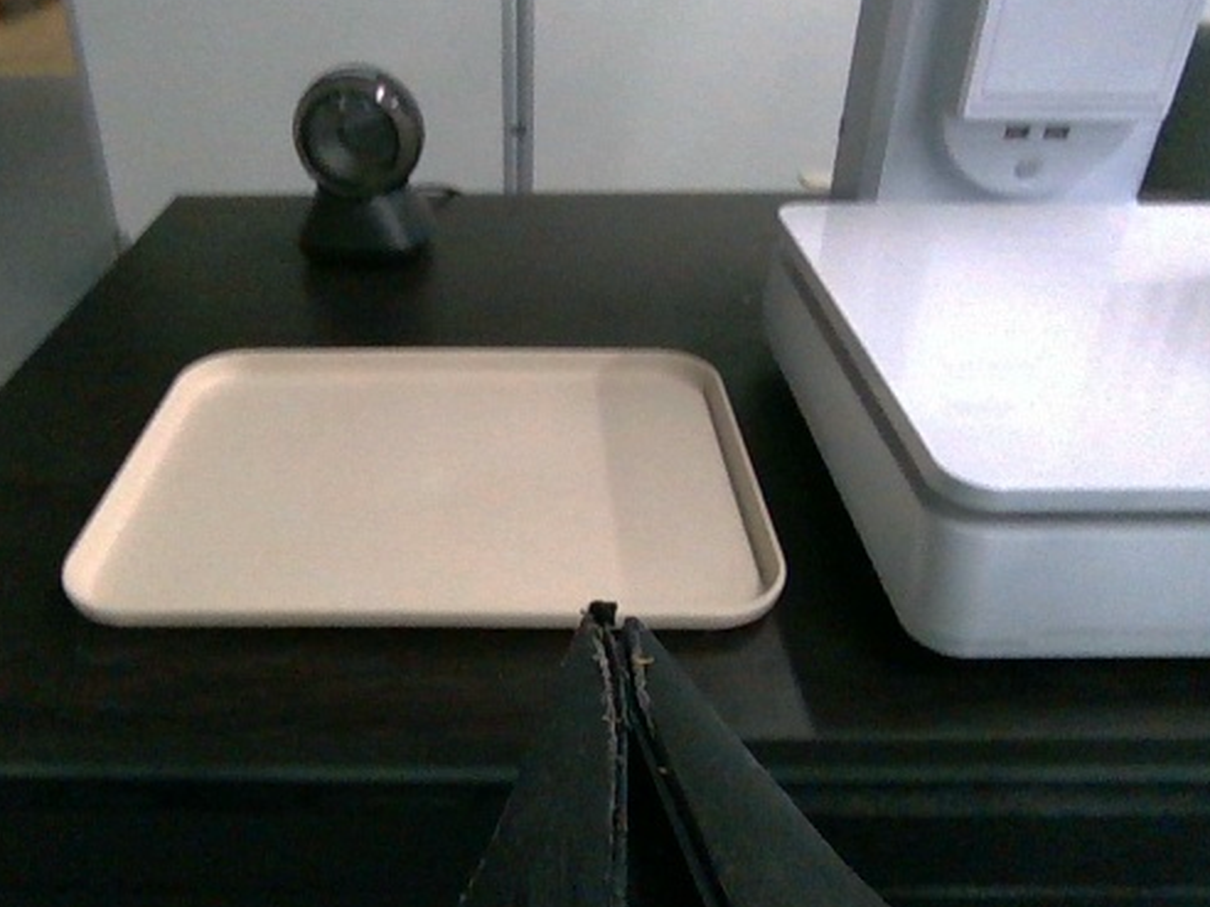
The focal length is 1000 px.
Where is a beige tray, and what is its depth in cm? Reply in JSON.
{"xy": [384, 485], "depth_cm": 48.7}
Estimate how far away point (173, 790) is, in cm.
36.7
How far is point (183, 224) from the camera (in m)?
0.79
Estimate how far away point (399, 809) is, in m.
0.37
